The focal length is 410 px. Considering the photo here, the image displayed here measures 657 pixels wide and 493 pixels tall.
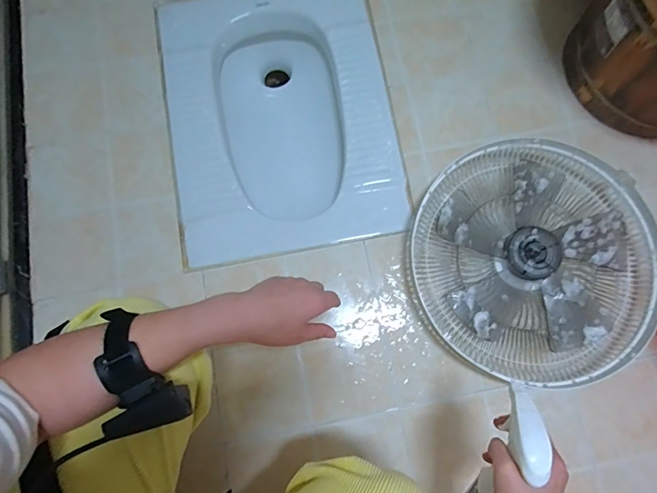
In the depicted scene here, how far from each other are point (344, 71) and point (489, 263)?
49.0cm

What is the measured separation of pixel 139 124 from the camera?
2.754ft

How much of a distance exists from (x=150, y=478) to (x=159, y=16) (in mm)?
899

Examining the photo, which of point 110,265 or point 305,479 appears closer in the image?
point 305,479

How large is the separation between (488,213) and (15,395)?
0.71m

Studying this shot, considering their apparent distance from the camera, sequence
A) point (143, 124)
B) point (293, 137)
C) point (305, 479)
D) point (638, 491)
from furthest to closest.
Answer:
point (293, 137)
point (143, 124)
point (638, 491)
point (305, 479)

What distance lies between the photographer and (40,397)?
0.34 m

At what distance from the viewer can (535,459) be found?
1.302 ft

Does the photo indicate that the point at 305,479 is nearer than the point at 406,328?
Yes

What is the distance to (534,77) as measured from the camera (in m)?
0.84

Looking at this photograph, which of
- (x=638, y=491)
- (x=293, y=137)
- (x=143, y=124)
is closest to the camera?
(x=638, y=491)

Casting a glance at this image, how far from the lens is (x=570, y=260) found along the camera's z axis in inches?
28.57

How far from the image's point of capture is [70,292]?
0.77 metres

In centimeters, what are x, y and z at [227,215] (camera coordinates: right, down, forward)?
(-19.4, -6.0, 79.3)

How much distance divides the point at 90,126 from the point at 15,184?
17.9 centimetres

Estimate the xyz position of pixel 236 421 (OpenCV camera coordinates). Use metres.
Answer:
(-0.155, 0.296, 0.703)

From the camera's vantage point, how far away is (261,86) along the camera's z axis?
3.322 feet

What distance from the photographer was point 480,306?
2.309ft

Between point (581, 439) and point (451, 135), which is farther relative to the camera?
point (451, 135)

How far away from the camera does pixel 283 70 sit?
106.0 centimetres

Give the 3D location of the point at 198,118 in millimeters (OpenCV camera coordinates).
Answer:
(-268, -264, 845)

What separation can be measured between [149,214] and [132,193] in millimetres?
61

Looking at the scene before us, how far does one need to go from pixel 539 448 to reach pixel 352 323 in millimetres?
384
